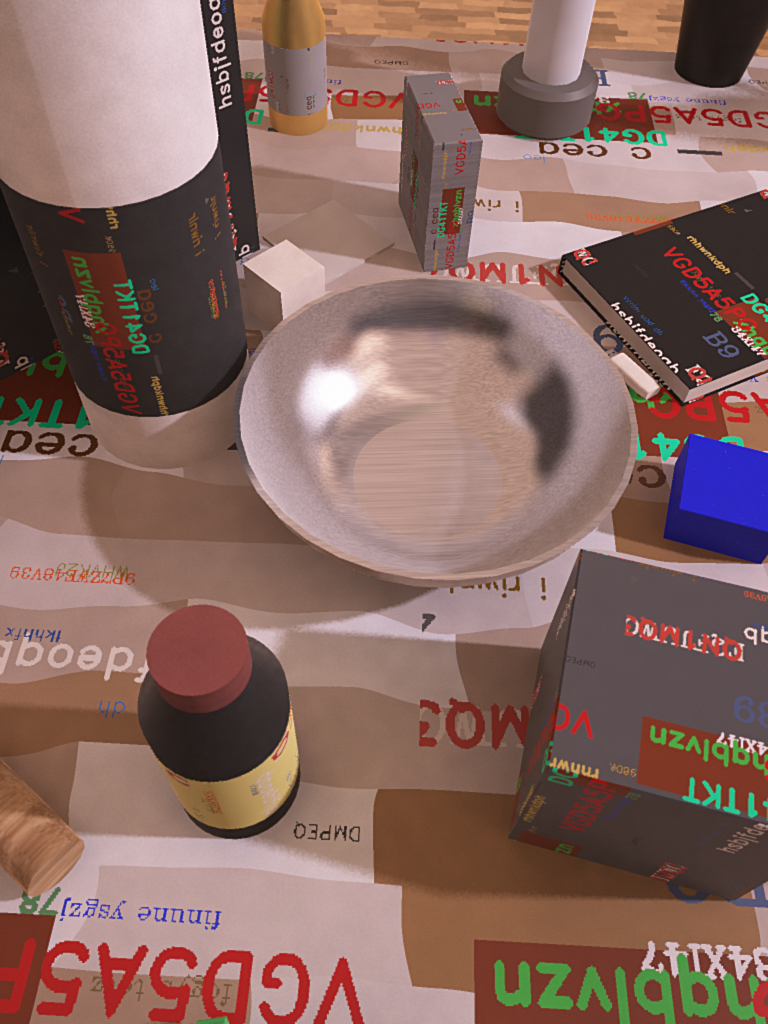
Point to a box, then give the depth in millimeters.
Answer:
[651, 728], 281 millimeters

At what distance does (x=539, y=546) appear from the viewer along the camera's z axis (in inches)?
15.41

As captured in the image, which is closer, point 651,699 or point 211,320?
point 651,699

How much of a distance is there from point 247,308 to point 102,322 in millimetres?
162

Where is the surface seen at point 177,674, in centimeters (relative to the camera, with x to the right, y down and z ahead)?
(-6.0, 4.8, 25.1)

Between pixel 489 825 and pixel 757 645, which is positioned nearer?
pixel 757 645

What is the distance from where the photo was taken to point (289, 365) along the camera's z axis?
433 millimetres

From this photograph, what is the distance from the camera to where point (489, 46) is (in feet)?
2.307

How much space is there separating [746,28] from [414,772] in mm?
596

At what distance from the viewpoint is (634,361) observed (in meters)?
0.497

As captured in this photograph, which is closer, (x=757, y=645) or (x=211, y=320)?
(x=757, y=645)

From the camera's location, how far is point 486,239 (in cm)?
55.8

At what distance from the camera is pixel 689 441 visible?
42.9 cm

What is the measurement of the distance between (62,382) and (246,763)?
0.284 m

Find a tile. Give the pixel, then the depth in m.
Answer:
[332,239], 0.550 m

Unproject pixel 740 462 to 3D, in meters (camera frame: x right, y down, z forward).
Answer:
(0.175, -0.024, 0.422)

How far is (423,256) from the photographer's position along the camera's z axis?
0.530 m

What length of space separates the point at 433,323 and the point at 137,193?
0.187m

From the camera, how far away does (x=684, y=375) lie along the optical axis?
1.547 ft
